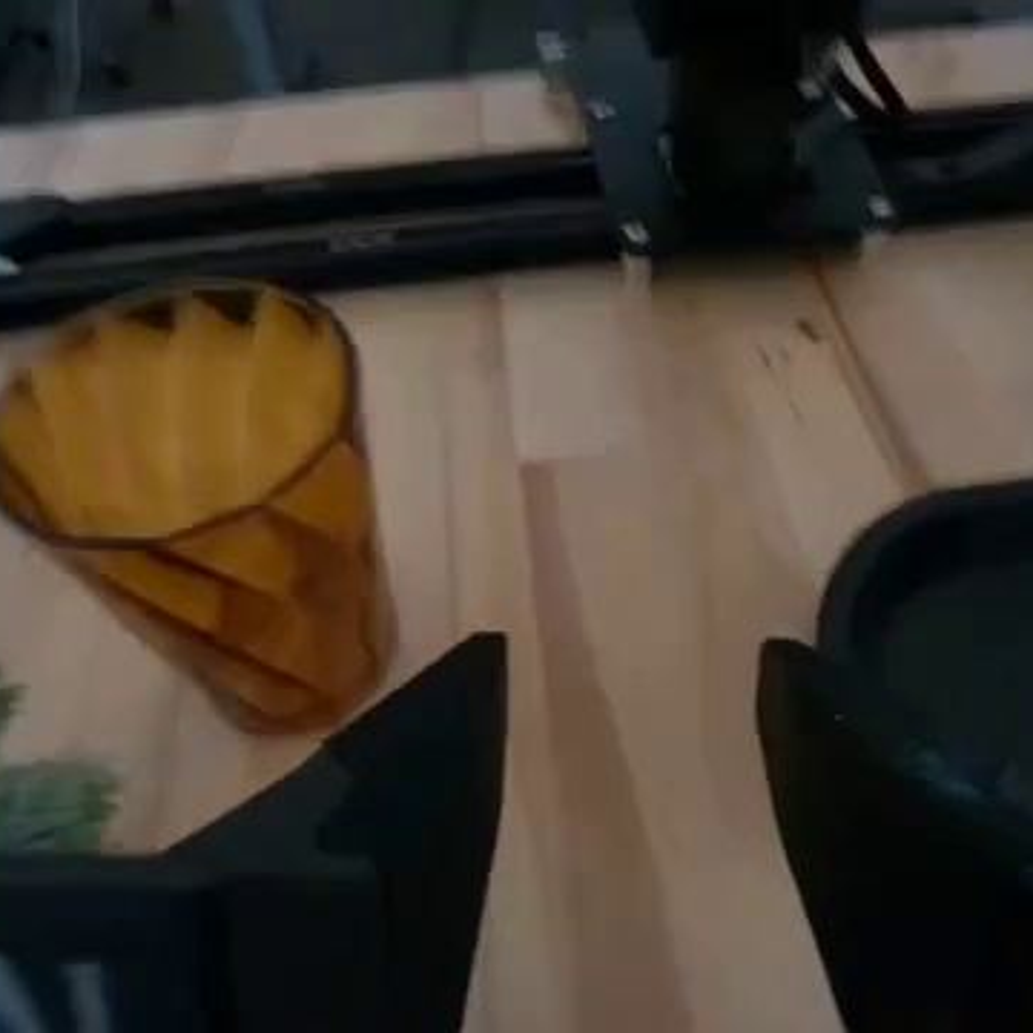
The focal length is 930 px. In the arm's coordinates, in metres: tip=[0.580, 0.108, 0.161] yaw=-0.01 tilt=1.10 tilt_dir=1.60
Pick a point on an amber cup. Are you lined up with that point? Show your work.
Amber cup: pixel (187, 560)
Spot straight below the gripper: below the image
Offset right in the image ≈ -0.095 m
Offset up in the image ≈ 0.067 m
Image right, in the arm's axes = (cos(yaw), sin(yaw)) = (cos(-0.01), sin(-0.01)) = (1.000, -0.010)
Image up, in the arm's axes = (-sin(yaw), cos(yaw)) = (0.010, 1.000)
Move = offset right × image right + offset up × image up = -0.095 × (1.000, -0.010) + 0.067 × (0.010, 1.000) = (-0.094, 0.068) m
Goal = tip + move = (0.580, 0.108) + (-0.094, 0.068) = (0.486, 0.176) m
Length of the move = √((-0.094)² + 0.068²) = 0.116 m
Lined up (within 0.02 m)? 0.116 ≥ 0.02, so no
